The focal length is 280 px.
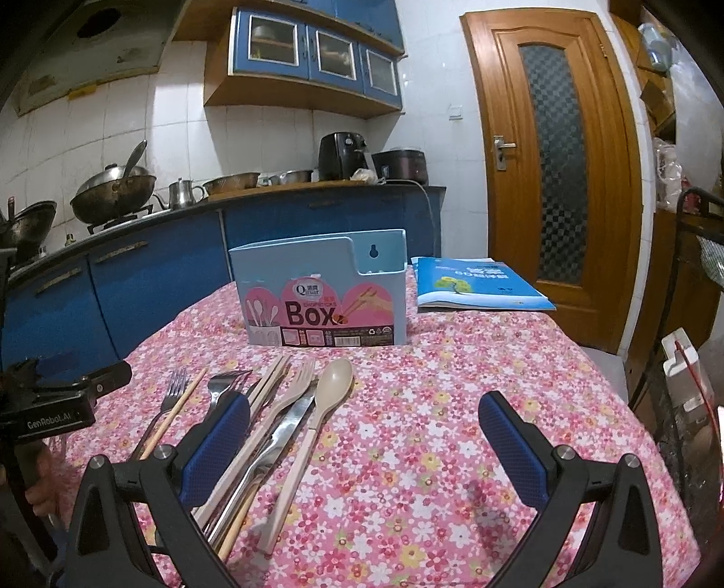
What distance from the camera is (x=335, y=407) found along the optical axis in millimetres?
199

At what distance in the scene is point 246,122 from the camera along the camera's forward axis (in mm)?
1015

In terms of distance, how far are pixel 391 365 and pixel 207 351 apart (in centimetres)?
21.8

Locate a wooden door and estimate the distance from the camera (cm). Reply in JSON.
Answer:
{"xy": [556, 158], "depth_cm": 92.4}

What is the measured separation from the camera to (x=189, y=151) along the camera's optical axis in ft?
2.849

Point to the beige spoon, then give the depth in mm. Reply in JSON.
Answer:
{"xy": [324, 403], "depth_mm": 197}

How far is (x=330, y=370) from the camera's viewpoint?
0.763 ft

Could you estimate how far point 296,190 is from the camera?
2.514ft

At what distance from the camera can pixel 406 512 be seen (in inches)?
4.63

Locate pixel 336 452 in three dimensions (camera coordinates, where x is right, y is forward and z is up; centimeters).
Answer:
(-1.6, 16.0, -8.7)

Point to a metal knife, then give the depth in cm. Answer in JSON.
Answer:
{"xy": [281, 434], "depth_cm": 16.8}

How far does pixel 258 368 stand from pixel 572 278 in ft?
4.787

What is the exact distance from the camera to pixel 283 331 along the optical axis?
0.295 metres

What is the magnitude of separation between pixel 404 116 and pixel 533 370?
1.750m

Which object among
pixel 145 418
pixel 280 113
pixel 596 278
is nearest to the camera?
pixel 145 418

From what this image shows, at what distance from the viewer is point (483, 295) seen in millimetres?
364

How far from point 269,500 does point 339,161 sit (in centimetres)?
129.6

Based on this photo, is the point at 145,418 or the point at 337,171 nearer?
the point at 145,418

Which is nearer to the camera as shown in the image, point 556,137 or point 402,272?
point 402,272

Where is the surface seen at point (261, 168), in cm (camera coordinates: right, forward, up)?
(-49.6, 115.7, 71.3)

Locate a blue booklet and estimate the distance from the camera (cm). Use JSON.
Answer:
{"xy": [475, 285], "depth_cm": 40.2}
